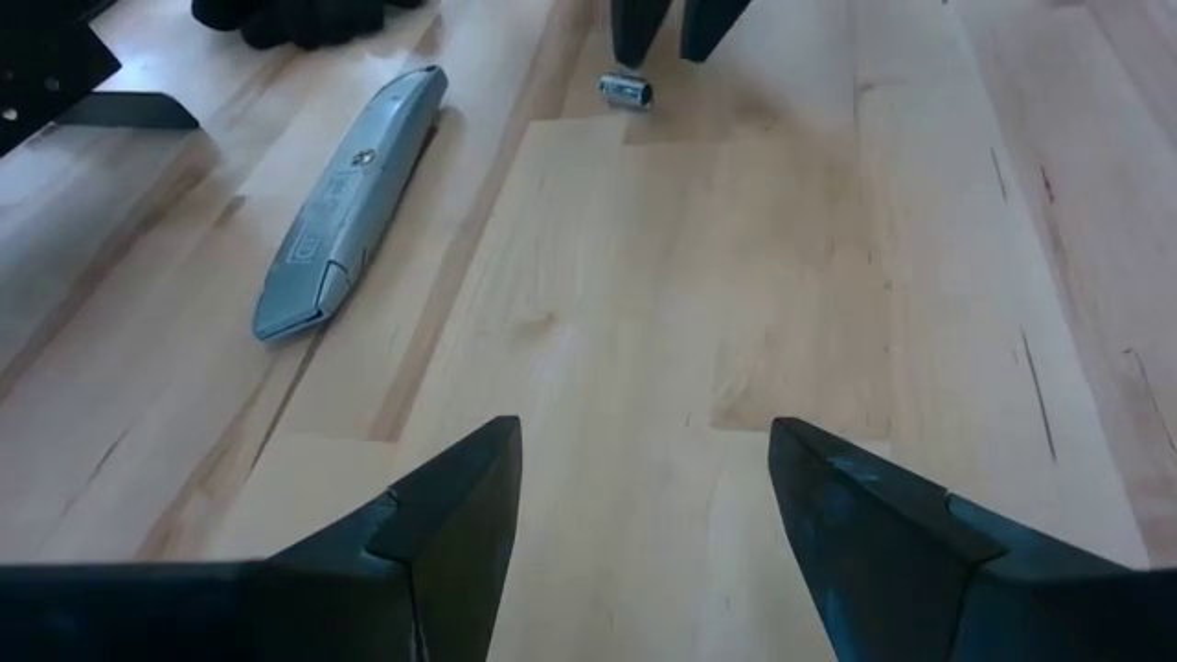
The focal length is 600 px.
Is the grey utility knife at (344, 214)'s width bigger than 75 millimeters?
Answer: No
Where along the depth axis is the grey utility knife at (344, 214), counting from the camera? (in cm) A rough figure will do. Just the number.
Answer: 21
